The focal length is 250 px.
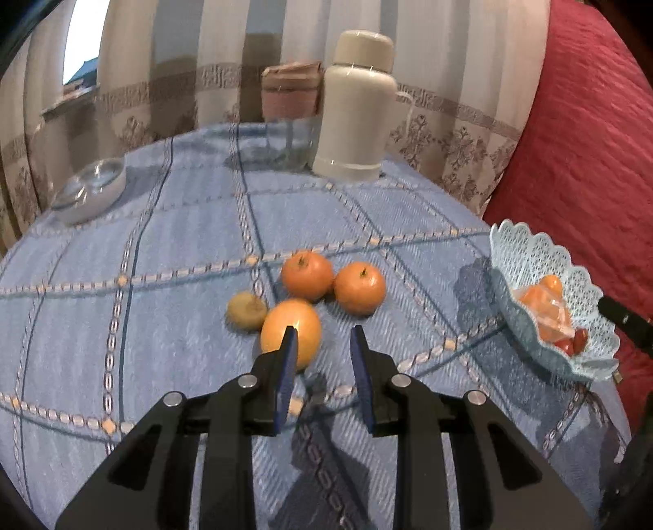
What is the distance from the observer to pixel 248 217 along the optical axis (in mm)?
259

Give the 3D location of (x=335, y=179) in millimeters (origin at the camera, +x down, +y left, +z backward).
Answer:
(-136, -18, -367)

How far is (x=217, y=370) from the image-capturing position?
5.56 inches

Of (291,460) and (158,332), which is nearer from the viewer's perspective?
(291,460)

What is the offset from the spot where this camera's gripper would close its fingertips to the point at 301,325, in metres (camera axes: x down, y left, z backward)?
(-0.003, 0.012, -0.010)

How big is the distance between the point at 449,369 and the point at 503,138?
3.242ft

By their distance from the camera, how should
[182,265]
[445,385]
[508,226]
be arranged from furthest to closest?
[508,226] → [182,265] → [445,385]

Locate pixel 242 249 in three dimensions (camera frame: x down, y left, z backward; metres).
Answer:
(-0.018, 0.075, -0.224)

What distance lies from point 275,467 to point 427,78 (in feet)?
2.39

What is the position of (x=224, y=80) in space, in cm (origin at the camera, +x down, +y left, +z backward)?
(-33.6, 17.7, -32.9)

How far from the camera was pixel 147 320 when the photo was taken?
15.6 centimetres

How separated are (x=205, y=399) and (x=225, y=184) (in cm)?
31.5

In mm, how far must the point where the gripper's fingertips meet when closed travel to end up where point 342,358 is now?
41

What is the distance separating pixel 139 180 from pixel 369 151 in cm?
38.4

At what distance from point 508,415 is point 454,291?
5.13 inches

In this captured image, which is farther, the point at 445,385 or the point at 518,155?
the point at 518,155

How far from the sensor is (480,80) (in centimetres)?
50.1

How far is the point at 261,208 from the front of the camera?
0.910 feet

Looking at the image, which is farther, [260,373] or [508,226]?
[508,226]

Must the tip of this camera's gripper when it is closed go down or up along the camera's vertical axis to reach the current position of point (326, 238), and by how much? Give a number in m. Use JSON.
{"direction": "up", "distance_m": 0.065}

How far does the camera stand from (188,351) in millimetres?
146

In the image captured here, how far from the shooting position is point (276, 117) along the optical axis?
308 millimetres

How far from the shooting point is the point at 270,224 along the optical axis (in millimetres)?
256

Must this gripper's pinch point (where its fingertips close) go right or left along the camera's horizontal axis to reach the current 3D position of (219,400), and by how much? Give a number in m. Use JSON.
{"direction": "left", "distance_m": 0.030}

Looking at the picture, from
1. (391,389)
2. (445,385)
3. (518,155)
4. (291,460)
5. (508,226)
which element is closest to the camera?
(391,389)

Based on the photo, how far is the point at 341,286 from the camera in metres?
0.18

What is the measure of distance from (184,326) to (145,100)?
501mm
